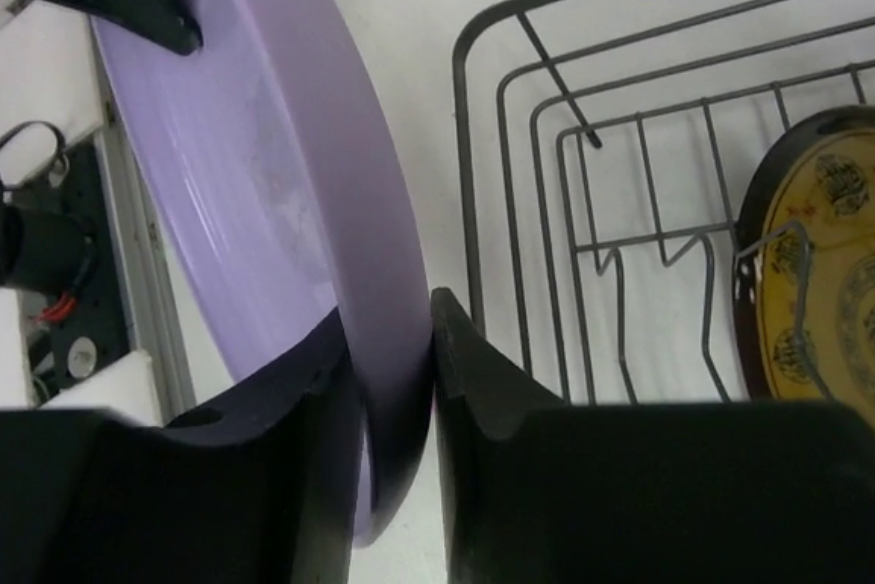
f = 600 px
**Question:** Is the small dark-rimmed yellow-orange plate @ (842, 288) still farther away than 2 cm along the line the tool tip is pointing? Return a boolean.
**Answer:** True

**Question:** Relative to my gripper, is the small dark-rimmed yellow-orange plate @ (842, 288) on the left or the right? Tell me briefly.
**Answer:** Right!

